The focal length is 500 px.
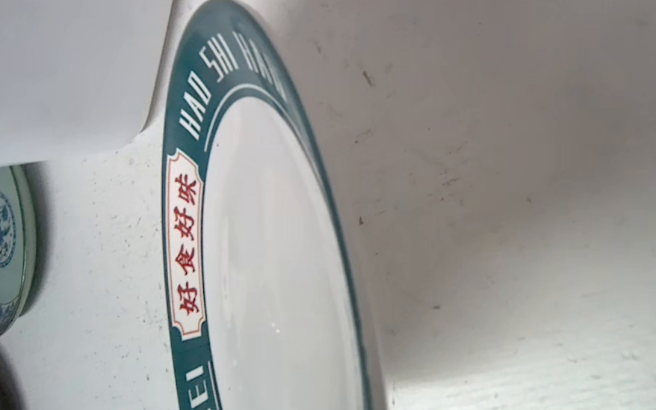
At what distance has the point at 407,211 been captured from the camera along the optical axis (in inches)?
8.26

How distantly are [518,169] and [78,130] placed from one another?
20.9cm

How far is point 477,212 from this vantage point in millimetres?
192

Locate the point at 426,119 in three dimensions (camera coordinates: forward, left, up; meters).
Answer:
(0.200, -0.041, 0.033)

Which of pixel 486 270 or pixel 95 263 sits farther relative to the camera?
pixel 95 263

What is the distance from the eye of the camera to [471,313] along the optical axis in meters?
0.20

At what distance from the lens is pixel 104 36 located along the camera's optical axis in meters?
0.24

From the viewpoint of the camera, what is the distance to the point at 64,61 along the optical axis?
23.5 centimetres

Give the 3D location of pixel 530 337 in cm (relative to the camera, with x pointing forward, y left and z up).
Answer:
(18.5, -7.6, -4.6)

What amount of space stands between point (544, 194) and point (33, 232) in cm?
34.0

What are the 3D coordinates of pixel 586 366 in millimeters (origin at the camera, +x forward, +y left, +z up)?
(174, -92, -53)

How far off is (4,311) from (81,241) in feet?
0.34

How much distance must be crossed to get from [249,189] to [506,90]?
0.10 meters

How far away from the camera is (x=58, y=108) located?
0.801 ft

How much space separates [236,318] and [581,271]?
12.7cm

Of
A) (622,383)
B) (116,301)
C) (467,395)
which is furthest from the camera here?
(116,301)

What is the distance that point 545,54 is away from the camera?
170mm

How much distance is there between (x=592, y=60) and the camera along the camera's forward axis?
0.528ft

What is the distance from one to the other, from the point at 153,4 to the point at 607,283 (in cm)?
23.8

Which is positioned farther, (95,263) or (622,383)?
(95,263)

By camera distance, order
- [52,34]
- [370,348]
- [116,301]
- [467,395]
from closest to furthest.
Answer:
[370,348] < [467,395] < [52,34] < [116,301]

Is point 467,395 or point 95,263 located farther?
point 95,263

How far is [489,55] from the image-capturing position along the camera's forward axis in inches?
7.16
